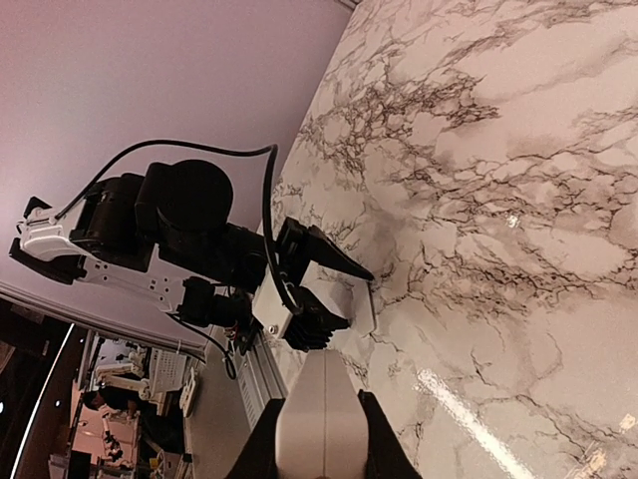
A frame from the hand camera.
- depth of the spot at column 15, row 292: 26.6 inches
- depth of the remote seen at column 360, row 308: 13.8 inches
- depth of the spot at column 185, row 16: 25.5 inches
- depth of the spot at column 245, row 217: 31.8 inches
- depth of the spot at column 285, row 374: 17.5 inches
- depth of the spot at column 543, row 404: 6.0 inches
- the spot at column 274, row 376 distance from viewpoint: 18.6 inches
